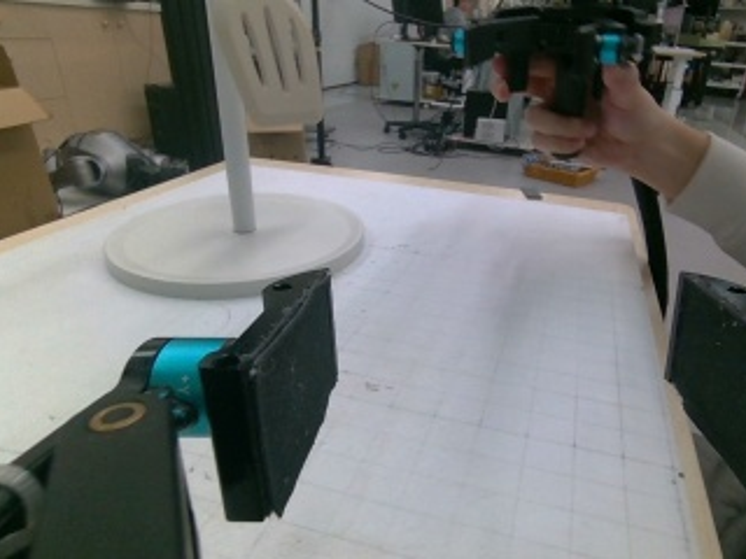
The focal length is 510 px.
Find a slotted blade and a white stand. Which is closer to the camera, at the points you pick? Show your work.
Slotted blade: pixel (262, 26), depth ≈ 35.7 cm
White stand: pixel (176, 252), depth ≈ 39.5 cm
Compare the depths: 35.7 < 39.5
Answer: slotted blade
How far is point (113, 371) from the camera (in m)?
0.282
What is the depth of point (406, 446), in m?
0.246
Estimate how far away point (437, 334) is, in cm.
33.7
